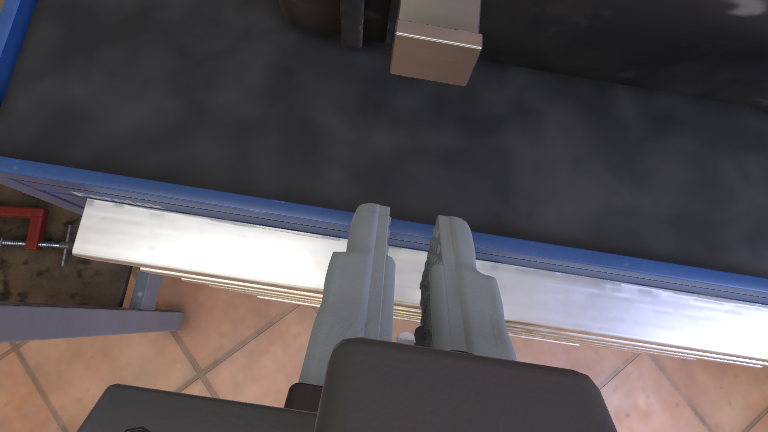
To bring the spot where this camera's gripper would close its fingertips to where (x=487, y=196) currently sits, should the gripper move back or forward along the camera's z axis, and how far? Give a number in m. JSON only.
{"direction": "forward", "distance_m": 0.112}

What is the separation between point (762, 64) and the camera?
0.246 m

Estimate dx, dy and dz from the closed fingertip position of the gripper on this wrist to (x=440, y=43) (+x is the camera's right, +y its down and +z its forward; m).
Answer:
(0.012, -0.068, 0.004)

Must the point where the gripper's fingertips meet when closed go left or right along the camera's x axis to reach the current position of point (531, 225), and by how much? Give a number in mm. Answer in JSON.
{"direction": "right", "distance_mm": 75}

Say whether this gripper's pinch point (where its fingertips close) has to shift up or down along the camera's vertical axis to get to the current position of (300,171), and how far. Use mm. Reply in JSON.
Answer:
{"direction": "up", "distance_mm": 34}

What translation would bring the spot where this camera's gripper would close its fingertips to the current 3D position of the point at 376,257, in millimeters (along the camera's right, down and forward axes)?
(-9, 1, -33)

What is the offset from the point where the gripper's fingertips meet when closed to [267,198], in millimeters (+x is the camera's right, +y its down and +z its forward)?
(-70, -19, 102)

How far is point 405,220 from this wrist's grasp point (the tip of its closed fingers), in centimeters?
10.6

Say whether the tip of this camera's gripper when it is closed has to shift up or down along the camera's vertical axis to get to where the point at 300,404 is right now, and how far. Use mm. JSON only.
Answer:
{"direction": "down", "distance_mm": 22}

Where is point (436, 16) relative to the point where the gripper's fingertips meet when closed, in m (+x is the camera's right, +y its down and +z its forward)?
(0.012, -0.081, 0.015)

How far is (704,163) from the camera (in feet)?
0.930

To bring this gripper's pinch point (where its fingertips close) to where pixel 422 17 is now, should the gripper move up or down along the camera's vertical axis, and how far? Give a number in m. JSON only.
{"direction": "up", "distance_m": 0.081}

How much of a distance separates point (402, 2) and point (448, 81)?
33 mm

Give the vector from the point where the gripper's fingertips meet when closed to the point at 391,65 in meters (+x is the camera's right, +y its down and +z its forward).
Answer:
(-0.005, -0.065, 0.017)

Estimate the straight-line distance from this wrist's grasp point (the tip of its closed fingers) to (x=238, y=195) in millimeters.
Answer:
125

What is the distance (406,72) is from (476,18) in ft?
0.103

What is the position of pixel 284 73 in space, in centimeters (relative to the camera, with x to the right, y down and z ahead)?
(-5.7, -8.2, 27.6)

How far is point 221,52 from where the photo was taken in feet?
0.905

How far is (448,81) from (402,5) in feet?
0.103

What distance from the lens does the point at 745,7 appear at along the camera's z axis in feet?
0.679
